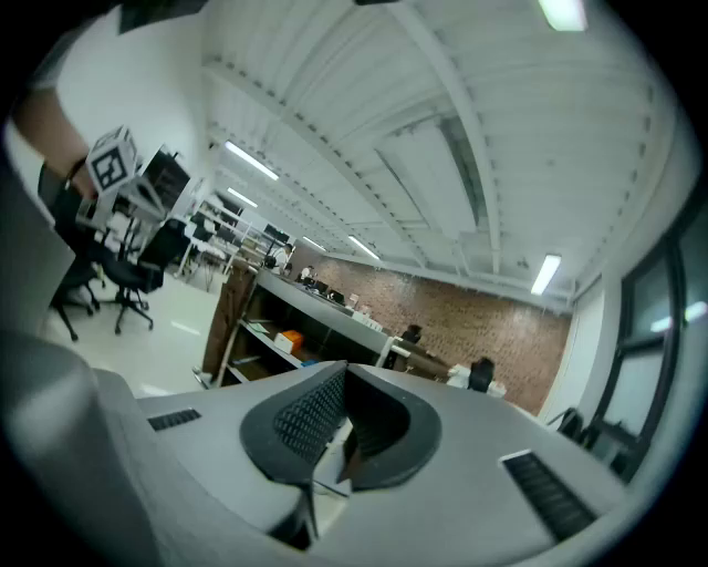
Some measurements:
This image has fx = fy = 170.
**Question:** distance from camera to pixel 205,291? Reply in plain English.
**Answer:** 2.37 m, roughly.

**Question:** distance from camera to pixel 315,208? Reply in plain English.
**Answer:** 3.85 m, roughly.

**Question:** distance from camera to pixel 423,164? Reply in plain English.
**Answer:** 1.37 m, roughly.

